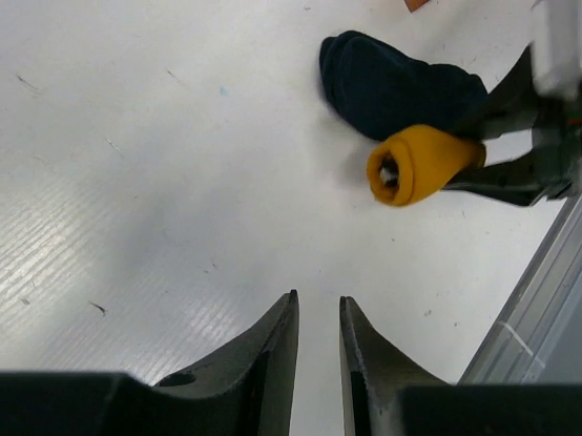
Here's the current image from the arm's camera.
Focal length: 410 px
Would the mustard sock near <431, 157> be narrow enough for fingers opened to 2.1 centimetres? nope
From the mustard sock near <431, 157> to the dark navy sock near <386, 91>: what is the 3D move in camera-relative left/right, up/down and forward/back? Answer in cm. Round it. left by 2 centimetres; up by 8 centimetres; forward by 8 centimetres
